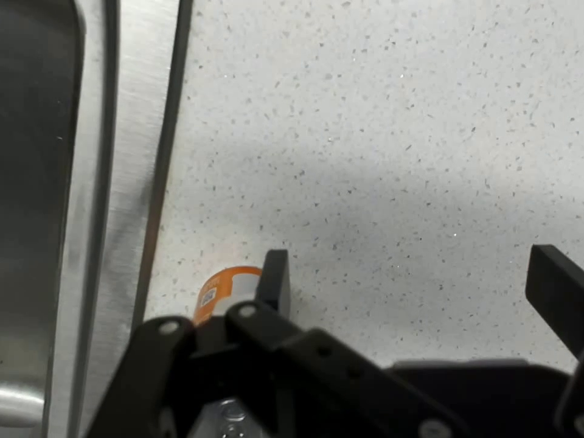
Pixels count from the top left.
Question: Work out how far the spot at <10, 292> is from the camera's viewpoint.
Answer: 396 mm

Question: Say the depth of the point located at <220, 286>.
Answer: 262 mm

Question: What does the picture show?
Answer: A black gripper over a speckled pale countertop beside a metal sink, with an orange and white cylindrical item partly hidden behind it.

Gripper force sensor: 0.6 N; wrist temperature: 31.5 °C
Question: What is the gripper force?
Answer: The gripper force reads 0.6 N.

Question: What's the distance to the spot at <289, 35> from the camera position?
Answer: 240 mm

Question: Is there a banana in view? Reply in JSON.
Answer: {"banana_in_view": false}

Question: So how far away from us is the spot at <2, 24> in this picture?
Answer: 333 mm

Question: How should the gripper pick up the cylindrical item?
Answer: Gently, by its sides.

